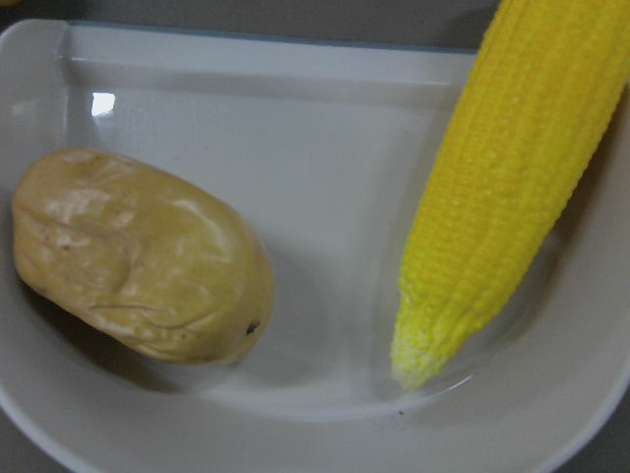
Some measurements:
> Say which is more distant from the camera: the point at (485, 420) or the point at (335, 105).
point at (335, 105)
> Say which is more distant from the camera: the point at (462, 446) or the point at (425, 77).
point at (425, 77)
> Say which is more distant from the camera: the point at (612, 174) or the point at (236, 98).
point at (236, 98)
> what is distance between the point at (236, 98) and the point at (485, 420)
[cm]
15.5
> depth of the point at (454, 154)
[cm]
16.2
> Checking: how far is the point at (335, 105) from the point at (462, 446)? [cm]
13.7
